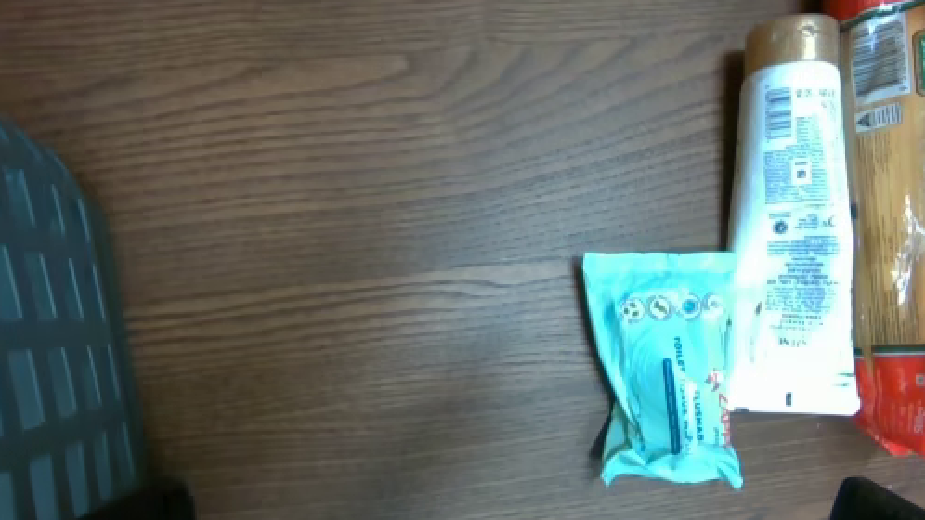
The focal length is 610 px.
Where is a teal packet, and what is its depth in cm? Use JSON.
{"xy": [658, 294], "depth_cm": 32.4}
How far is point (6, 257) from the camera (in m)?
0.21
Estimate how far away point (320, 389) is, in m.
0.33
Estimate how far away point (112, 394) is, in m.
0.28
